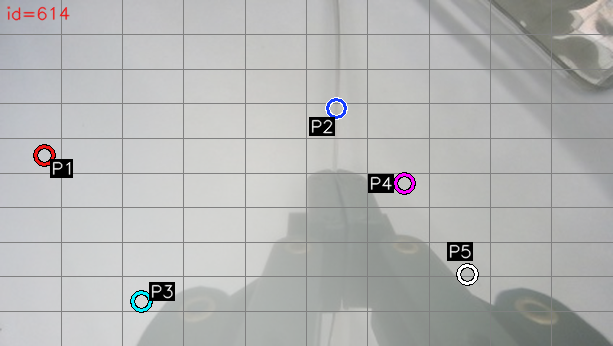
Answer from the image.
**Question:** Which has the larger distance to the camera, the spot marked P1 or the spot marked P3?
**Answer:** the spot marked P1

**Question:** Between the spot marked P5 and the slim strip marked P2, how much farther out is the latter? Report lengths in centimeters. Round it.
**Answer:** 2 centimeters

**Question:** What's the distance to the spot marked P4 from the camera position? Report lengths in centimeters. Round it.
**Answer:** 12 centimeters

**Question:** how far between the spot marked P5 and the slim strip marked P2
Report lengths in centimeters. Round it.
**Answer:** 8 centimeters

